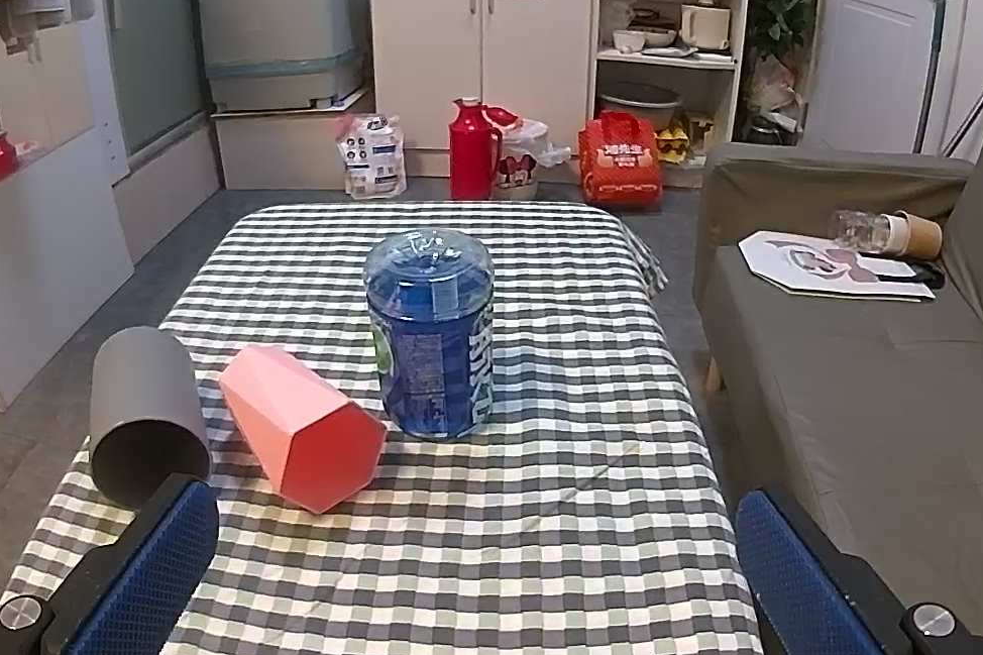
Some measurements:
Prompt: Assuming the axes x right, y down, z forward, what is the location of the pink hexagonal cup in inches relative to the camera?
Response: (-3.3, 2.8, 11.8)

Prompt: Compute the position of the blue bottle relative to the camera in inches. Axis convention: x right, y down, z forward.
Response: (-1.1, -0.4, 12.6)

